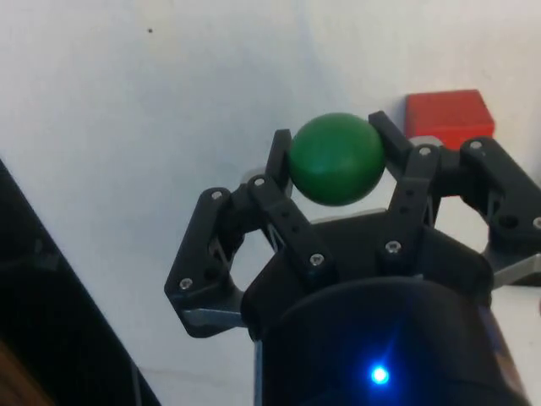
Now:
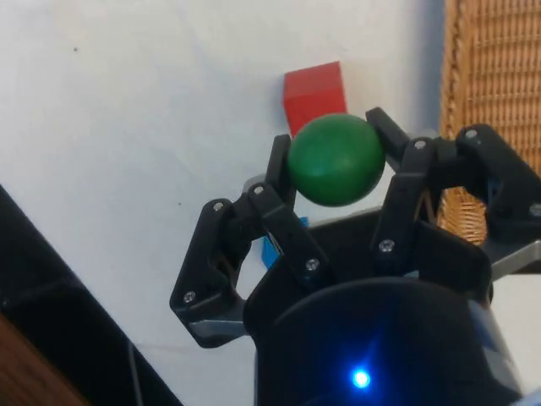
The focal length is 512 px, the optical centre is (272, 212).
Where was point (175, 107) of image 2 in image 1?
[258, 117]
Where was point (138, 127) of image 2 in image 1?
[205, 134]
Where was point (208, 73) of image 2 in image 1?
[311, 82]
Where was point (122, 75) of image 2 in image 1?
[203, 71]
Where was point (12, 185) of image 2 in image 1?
[28, 182]
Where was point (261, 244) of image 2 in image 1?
hidden
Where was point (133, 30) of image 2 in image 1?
[231, 16]
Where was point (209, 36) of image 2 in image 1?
[326, 38]
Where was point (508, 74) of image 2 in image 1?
out of view
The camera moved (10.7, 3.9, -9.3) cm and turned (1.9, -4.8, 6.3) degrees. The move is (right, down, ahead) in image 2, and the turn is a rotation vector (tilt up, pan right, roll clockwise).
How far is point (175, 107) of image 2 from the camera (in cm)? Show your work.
Same point in image 1: (258, 117)
Lens distortion: small
Corrected for the turn = (258, 117) rotated by (-1.9, 4.8, -6.3) degrees = (291, 134)
Parallax in x = 291 - 175 = 116 px
Pixels from centre = 291 - 272 = 19 px
Depth = (focal length * move right - pixels from centre * move ahead) / parallax = (512 * 10.7 - 19 * (-9.3)) / 116 = (5478.4 - (-176.7)) / 116 = 5655.1 / 116 = 48.8 cm
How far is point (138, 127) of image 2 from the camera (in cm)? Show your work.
Same point in image 1: (205, 134)
Lens distortion: small
Corrected for the turn = (205, 134) rotated by (-1.9, 4.8, -6.3) degrees = (241, 157)
Parallax in x = 241 - 138 = 103 px
Pixels from centre = 241 - 272 = -31 px
Depth = (focal length * move right - pixels from centre * move ahead) / parallax = (512 * 10.7 - (-31) * (-9.3)) / 103 = (5478.4 - 288.3) / 103 = 5190.1 / 103 = 50.4 cm
